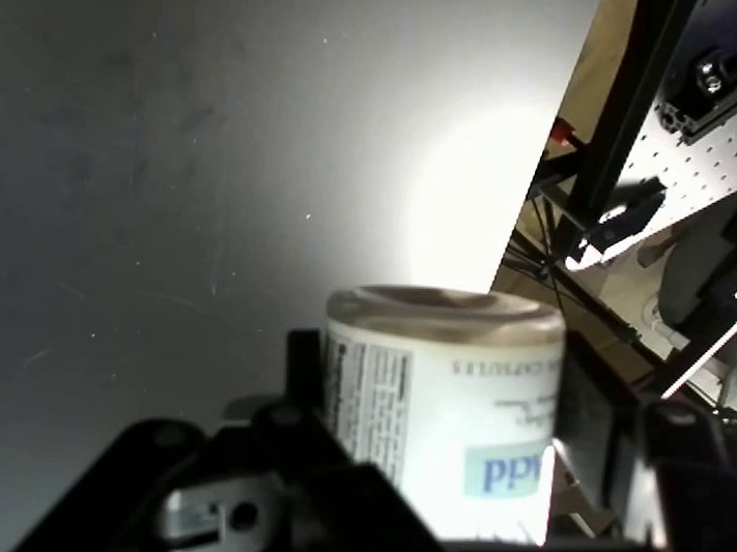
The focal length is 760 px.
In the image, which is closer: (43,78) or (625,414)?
(625,414)

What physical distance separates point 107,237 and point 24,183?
0.197 feet

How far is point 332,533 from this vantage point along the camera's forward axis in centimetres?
8.9

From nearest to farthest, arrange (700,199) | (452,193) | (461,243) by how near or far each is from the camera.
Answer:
(452,193), (461,243), (700,199)

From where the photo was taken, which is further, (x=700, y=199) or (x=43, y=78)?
(x=700, y=199)

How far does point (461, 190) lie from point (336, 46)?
0.189 meters

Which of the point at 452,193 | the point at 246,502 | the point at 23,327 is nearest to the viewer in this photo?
the point at 246,502

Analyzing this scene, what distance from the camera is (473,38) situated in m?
0.461

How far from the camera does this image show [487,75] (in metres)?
0.491

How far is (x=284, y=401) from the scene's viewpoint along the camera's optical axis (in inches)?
5.02

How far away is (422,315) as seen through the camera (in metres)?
0.145

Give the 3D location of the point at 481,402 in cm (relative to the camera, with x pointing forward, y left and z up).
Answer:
(14.0, -2.0, -2.3)

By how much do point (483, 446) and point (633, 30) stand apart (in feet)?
1.796

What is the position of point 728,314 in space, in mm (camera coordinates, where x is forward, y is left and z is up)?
(957, -429, -47)

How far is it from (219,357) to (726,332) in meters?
0.688

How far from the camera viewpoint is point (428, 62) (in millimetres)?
453

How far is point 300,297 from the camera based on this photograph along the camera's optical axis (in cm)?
53.9

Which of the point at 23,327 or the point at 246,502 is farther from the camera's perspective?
the point at 23,327

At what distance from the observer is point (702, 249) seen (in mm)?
2083

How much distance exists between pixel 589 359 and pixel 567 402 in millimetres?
10

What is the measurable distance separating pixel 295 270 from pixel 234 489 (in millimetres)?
403

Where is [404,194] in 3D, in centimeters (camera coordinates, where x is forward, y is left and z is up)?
(52.6, -2.4, 5.6)

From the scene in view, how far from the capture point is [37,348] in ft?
1.388
